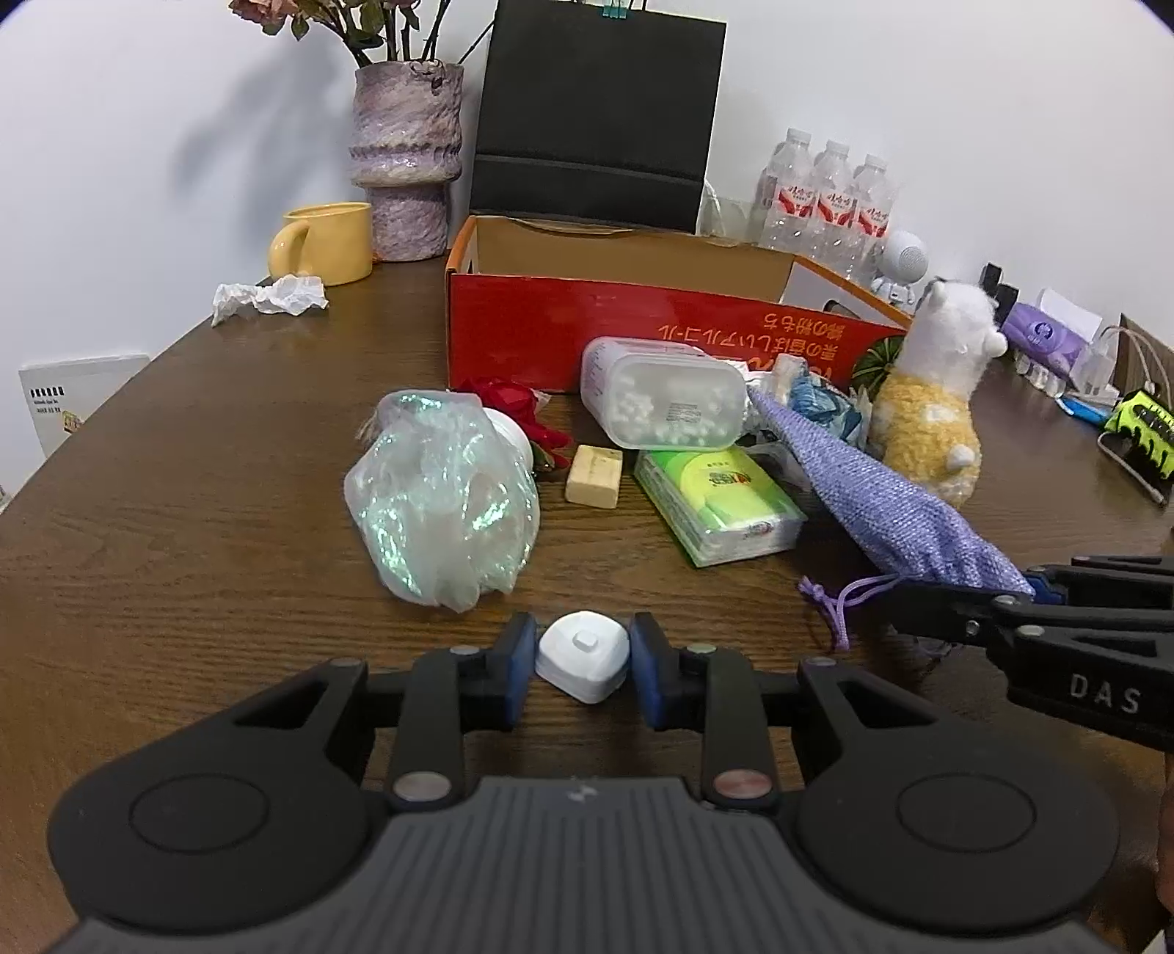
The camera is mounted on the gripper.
**Question:** Using top-left origin pixel coordinates, which of the green tissue pack or the yellow mug has the maximum vertical coordinate?
A. the green tissue pack
B. the yellow mug
**Answer:** A

**Question:** When passing the red flower at x=514, y=404 over to the plush alpaca, does the object travel leftward in the photo?
A. no
B. yes
**Answer:** A

**Question:** Would shoving the yellow mug rightward bring it closer to the middle of the picture?
A. yes
B. no
**Answer:** A

**Question:** A horizontal line sweeps down the photo from the top edge. Which of the yellow mug or the red flower at x=514, y=404 does it touch first?
A. the yellow mug
B. the red flower
**Answer:** A

**Question:** Which side of the flower vase, left or right from the camera's view, is nearer to the yellow block at x=595, y=475 for a hand to reach in?
A. right
B. left
**Answer:** A

**Question:** If a sensor reports each object's distance from the lens in meters, which reading would be lower, the red flower at x=514, y=404 or the yellow mug?
A. the red flower
B. the yellow mug
**Answer:** A

